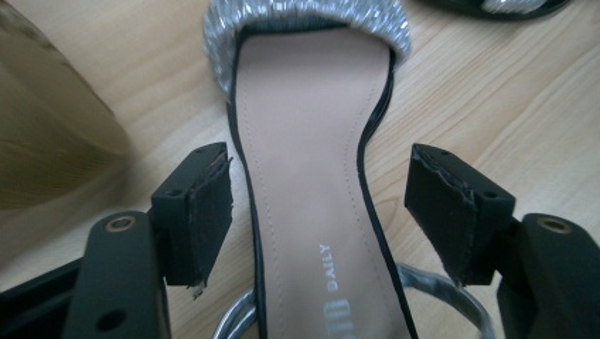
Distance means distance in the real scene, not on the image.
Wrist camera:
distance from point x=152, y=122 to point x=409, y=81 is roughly 142 millimeters
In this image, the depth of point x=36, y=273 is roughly 138 millimeters.
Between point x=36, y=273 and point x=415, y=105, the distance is 205 millimeters.
